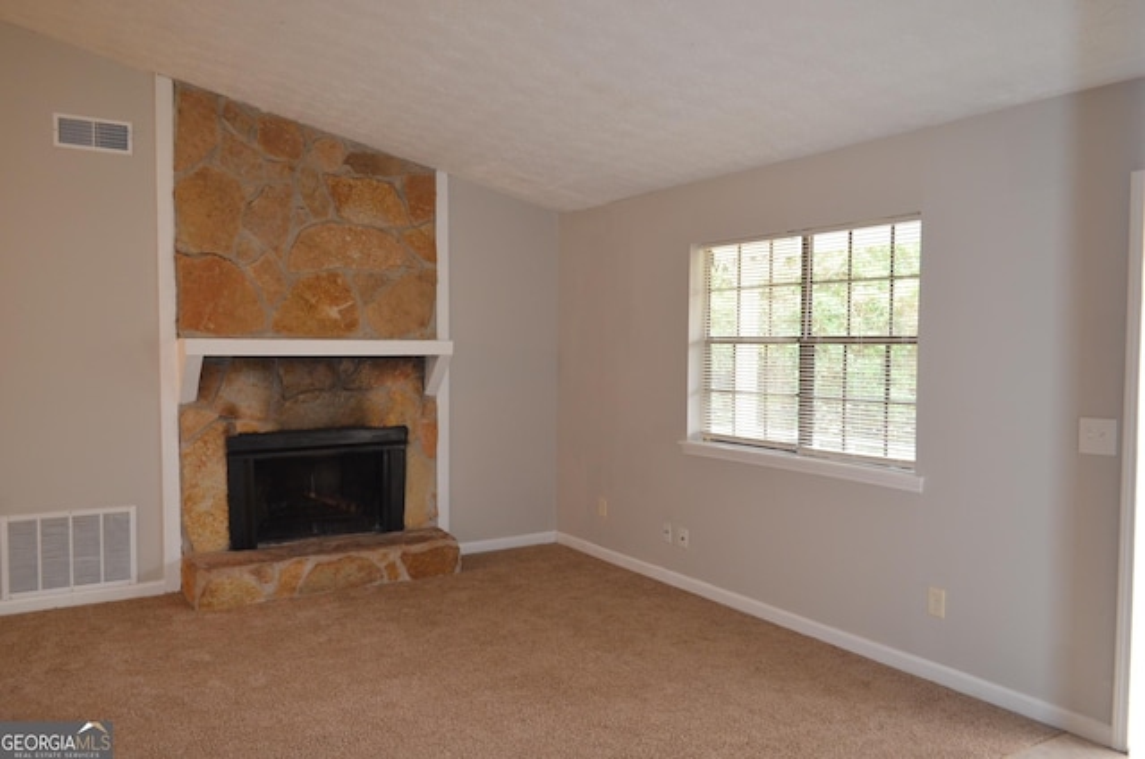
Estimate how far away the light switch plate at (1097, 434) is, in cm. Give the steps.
Opposite edges: (1078, 436), (1117, 436)
True size: about 13.3 cm
Size in the image = 1117 - 1078 = 39 px
Focal length: about 860 px
Distance = focal length * true size / size in the image = 860 * 13.3 / 39 = 293.3 cm
